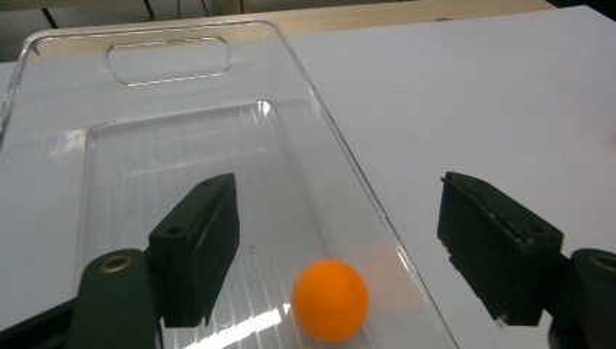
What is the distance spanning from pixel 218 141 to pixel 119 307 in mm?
211

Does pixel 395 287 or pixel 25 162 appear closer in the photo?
pixel 395 287

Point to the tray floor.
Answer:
(192, 183)

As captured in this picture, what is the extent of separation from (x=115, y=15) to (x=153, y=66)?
1.45 metres

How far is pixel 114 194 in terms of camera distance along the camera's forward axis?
21.7 centimetres

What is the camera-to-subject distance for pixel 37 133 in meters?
0.24

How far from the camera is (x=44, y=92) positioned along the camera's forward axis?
21.5cm

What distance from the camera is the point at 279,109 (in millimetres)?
279

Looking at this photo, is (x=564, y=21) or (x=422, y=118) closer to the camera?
(x=422, y=118)

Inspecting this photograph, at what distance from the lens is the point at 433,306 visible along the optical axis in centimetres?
11.6

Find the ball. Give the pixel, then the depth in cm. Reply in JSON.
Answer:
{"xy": [329, 300], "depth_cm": 14.8}

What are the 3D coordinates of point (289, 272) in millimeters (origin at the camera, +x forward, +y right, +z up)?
(196, -11, -62)

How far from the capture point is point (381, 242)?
143 mm

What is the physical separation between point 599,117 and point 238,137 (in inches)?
14.62

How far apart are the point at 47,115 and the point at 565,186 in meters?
0.42

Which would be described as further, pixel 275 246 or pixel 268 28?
pixel 268 28

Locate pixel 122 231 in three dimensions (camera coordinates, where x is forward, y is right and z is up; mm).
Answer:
(201, -119, -37)

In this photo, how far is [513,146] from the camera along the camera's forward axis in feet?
0.94

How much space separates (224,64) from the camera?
0.25m
